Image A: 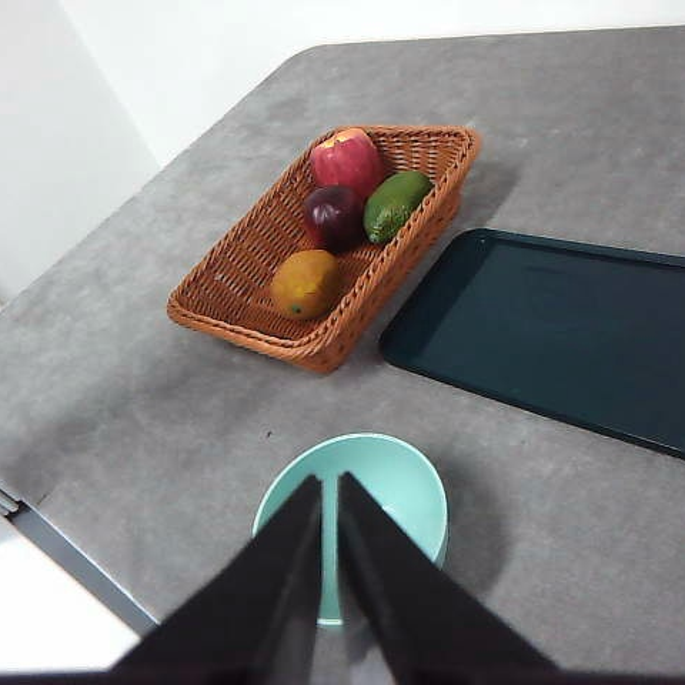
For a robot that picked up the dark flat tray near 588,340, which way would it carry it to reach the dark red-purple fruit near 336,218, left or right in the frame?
left
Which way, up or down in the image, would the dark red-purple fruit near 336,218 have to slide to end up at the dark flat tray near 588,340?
down
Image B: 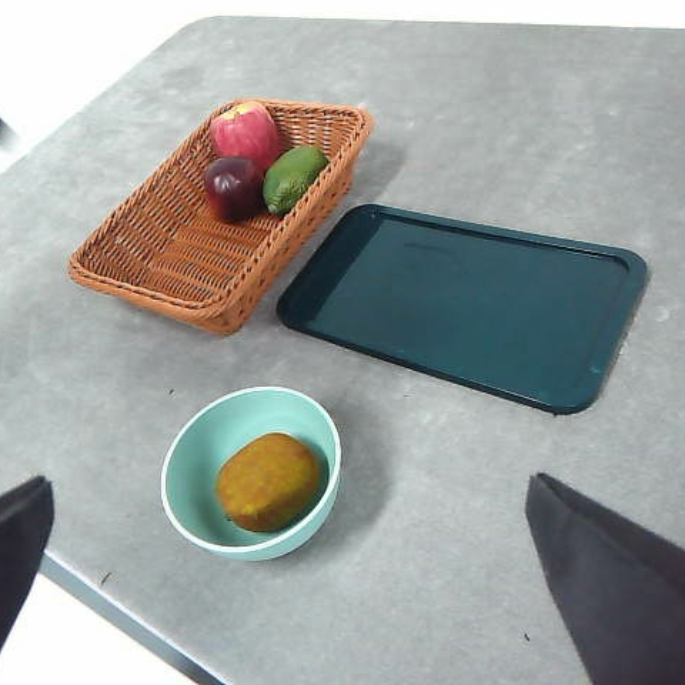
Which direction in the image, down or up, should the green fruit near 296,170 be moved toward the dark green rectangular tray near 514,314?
down
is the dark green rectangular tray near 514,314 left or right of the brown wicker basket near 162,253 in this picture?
right
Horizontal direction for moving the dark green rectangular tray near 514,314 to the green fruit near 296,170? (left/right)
left
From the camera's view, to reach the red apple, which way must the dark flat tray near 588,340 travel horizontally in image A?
left
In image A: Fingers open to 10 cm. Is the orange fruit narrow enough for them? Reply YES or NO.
YES
